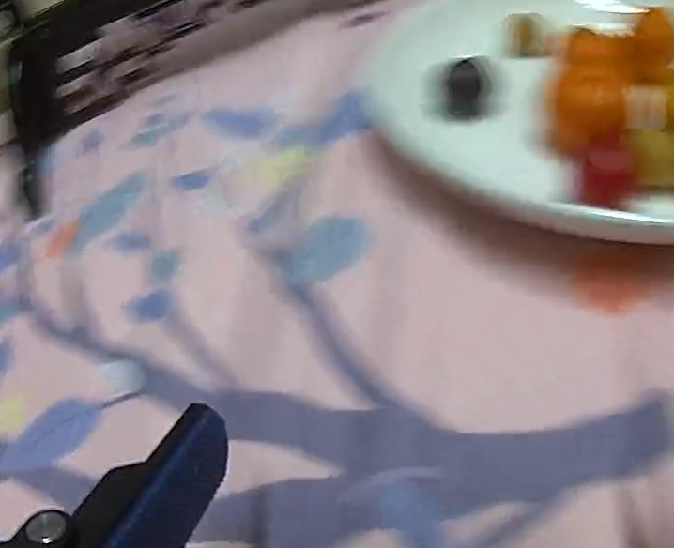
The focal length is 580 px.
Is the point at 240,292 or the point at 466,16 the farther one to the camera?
the point at 466,16

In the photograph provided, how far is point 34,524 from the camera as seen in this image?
7.6 cm

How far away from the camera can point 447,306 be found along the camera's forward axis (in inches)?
7.94

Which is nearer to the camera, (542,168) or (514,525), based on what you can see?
(514,525)

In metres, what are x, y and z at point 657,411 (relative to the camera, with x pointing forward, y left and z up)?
(0.153, -0.096, -0.044)

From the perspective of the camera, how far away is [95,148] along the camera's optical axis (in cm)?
35.6

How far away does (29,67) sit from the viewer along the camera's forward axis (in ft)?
1.105

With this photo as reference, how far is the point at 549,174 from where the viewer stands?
0.752ft

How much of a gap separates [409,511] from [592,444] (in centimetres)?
5.7

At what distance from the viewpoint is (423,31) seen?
304mm

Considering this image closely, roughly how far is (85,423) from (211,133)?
18.0cm

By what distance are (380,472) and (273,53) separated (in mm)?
314

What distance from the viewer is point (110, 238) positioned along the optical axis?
283mm

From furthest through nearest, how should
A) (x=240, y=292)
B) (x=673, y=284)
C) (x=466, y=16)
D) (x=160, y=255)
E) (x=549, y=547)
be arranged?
(x=466, y=16), (x=160, y=255), (x=240, y=292), (x=673, y=284), (x=549, y=547)

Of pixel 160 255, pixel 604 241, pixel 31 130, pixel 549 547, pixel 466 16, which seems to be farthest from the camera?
pixel 31 130

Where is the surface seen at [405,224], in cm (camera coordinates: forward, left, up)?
(23.4, -2.8, 2.0)

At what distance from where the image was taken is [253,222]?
0.851 ft

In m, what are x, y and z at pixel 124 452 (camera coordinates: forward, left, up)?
(0.193, 0.079, -0.064)

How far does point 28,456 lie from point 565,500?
0.199 m

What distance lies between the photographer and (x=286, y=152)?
295 mm

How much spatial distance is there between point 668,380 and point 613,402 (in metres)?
0.021

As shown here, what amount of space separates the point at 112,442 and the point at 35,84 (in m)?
0.272

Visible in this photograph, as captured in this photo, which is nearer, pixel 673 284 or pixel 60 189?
pixel 673 284
